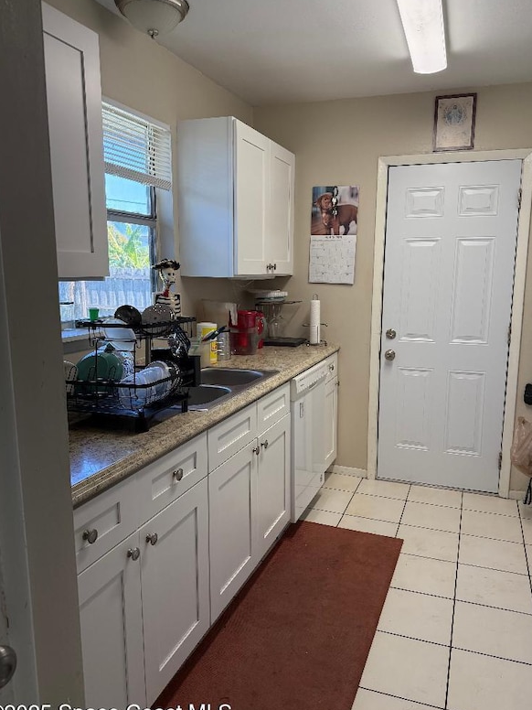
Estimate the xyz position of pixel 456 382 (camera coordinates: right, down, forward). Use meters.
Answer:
(1.24, 0.18, 3.47)

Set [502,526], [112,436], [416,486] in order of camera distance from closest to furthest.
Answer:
[112,436]
[502,526]
[416,486]

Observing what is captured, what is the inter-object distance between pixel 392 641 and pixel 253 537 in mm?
701

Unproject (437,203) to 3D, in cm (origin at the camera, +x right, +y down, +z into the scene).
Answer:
(108, -95, 336)

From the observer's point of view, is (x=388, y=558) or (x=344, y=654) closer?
(x=344, y=654)

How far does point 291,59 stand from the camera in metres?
2.78

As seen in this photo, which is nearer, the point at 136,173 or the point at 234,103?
the point at 136,173

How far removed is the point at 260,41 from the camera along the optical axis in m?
2.55

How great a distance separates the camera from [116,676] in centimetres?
147

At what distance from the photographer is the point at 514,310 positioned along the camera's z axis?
3274mm

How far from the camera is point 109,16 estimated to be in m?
2.25

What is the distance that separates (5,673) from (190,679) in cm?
154

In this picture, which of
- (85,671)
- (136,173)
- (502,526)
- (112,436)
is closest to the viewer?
(85,671)

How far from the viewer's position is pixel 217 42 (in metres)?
2.57

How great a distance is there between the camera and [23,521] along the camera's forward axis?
2.11 feet

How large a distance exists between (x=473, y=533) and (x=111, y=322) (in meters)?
2.31

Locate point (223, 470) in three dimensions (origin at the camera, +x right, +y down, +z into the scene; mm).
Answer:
(-162, 442, 2050)

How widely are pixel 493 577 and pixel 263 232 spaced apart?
2.18 meters

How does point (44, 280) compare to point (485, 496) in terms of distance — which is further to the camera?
point (485, 496)

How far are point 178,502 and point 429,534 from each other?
179cm

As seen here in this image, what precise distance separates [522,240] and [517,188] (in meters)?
0.31

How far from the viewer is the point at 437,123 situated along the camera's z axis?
10.8 feet

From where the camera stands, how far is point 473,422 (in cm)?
346
